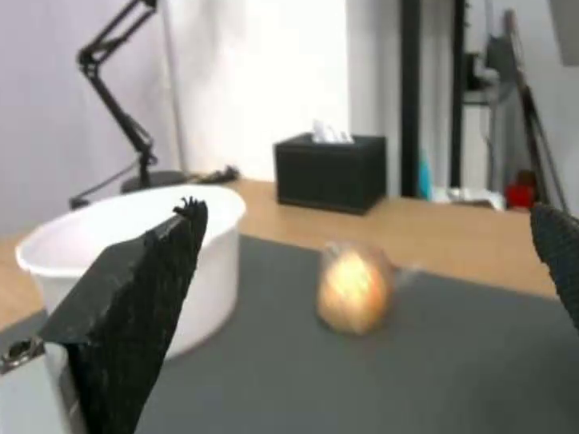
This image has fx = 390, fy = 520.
### Judging by the image, how wide do you think the ball is?
~8 centimetres

